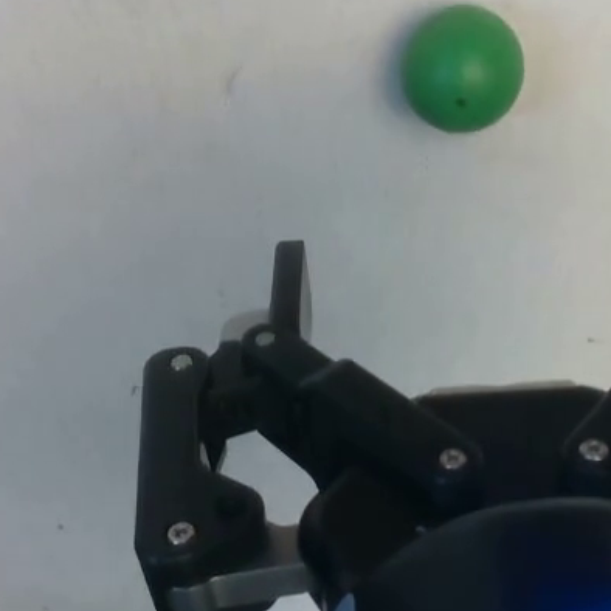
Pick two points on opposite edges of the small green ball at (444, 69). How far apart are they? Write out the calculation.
Actual size ≈ 4.4 cm
Endpoints: (399, 69), (523, 69)
Apparent size = 523 - 399 = 124 px
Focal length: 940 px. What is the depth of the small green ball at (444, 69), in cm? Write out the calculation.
Distance from the camera = focal length × actual size / apparent size = 940 × 4.4 / 124 = 33.4 cm
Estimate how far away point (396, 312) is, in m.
0.45
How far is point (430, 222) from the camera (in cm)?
41.1
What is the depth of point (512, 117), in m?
0.38
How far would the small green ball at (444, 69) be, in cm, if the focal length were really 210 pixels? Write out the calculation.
Distance from the camera = focal length × actual size / apparent size = 210 × 4.4 / 124 = 7.5 cm
